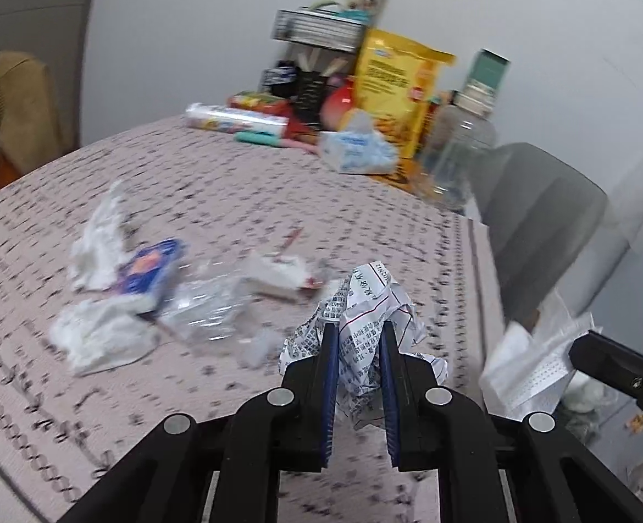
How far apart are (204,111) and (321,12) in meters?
0.50

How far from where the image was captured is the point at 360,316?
120mm

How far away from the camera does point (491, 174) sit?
2.874 feet

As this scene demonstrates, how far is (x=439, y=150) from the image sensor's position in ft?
1.79

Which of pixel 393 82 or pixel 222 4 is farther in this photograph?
pixel 222 4

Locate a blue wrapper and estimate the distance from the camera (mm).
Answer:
(148,267), 252 mm

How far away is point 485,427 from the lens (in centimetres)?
6.4

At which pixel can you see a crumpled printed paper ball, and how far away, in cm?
[365, 319], 11.9 cm

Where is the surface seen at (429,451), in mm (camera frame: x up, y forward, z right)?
(-43, 64, 23)

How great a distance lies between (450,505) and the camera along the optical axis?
0.05m

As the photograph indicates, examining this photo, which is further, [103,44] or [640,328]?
[103,44]

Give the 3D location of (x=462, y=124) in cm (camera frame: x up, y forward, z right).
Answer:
(23.3, 50.5, 23.6)

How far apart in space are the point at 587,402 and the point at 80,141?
2571 millimetres

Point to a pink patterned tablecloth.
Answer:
(27, 391)

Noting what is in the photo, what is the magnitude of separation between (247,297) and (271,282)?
0.97 inches

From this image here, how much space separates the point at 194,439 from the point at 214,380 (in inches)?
6.84

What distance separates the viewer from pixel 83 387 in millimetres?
186

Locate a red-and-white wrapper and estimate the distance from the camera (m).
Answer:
[280,275], 0.310 m

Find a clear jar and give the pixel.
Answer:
(458,154)

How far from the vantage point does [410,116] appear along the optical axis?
70.2cm

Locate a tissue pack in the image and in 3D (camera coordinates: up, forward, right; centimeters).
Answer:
(356, 152), at (19.2, 57.1, 6.0)

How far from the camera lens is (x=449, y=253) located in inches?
18.25

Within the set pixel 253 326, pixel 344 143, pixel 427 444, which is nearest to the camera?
pixel 427 444
